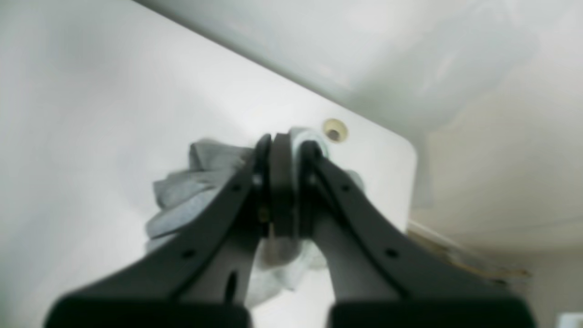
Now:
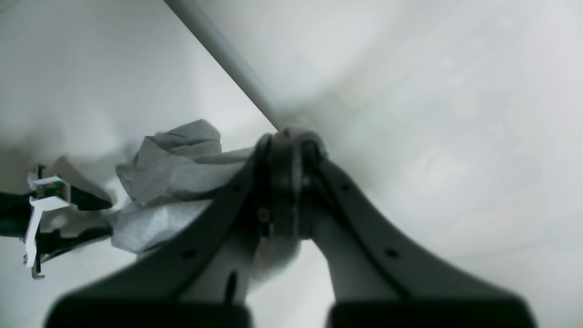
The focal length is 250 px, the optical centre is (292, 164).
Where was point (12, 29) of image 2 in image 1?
out of view
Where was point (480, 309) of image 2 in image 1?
on the gripper
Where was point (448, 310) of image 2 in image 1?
on the gripper
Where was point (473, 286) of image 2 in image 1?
on the gripper
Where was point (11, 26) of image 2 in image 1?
out of view
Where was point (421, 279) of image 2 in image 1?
on the gripper
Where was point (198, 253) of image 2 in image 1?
on the gripper
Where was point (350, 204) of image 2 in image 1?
on the gripper
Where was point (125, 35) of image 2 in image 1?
out of view
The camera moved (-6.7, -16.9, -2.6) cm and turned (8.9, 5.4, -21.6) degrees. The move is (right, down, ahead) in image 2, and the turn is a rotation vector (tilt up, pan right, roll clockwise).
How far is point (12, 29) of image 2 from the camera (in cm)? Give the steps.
Match in image 1: out of view, so can't triangulate
Depth by eye ≈ 41.2 cm
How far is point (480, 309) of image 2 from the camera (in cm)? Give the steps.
Match in image 1: it moves with the camera, so can't triangulate
Depth by eye ≈ 3.6 cm
